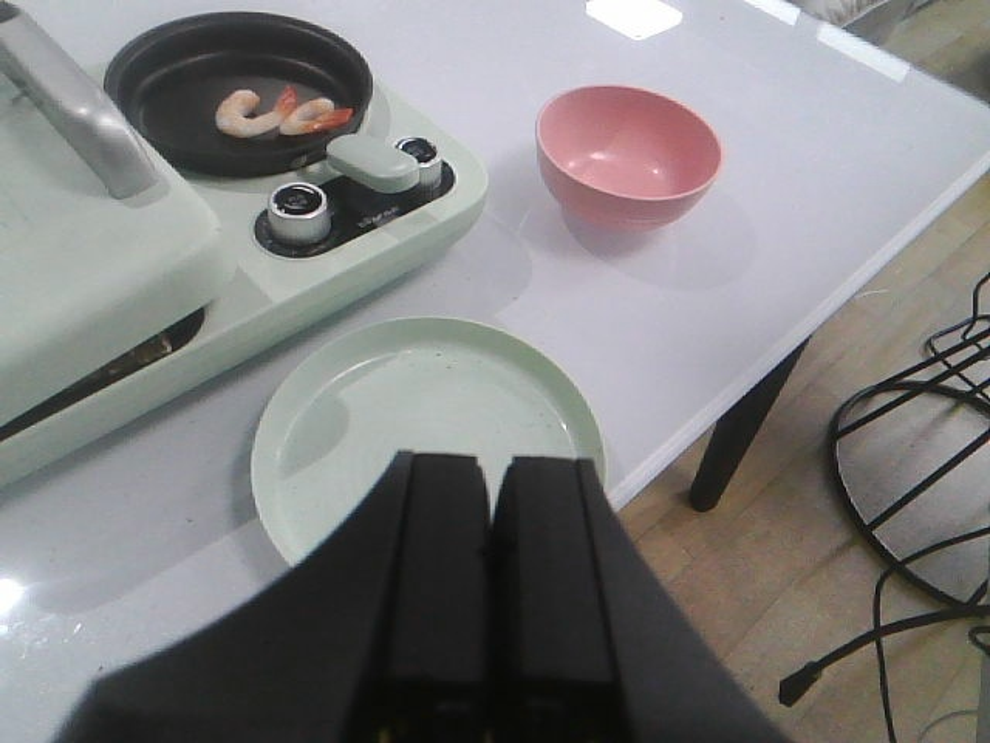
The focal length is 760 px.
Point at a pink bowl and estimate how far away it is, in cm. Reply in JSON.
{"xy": [630, 158], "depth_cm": 59.5}
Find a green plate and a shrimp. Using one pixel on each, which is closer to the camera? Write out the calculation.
Green plate: at (444, 386), depth: about 44.7 cm
Shrimp: at (317, 115), depth: about 49.6 cm
Comparison: 44.7 < 49.6
Closer to the camera: green plate
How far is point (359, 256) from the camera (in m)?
0.433
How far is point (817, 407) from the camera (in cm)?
151.0
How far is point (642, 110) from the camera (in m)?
0.590
